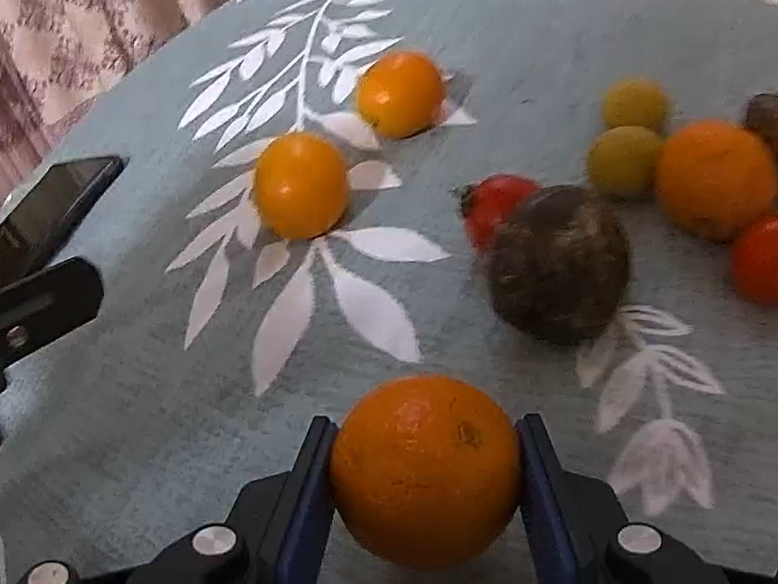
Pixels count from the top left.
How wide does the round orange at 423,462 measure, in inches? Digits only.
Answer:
1.4
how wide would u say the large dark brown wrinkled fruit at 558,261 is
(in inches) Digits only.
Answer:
1.5
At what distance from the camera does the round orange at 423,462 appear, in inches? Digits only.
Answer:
3.9
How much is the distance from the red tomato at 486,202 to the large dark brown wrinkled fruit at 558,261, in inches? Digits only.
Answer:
1.5
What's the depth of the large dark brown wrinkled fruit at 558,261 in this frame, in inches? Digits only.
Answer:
5.7
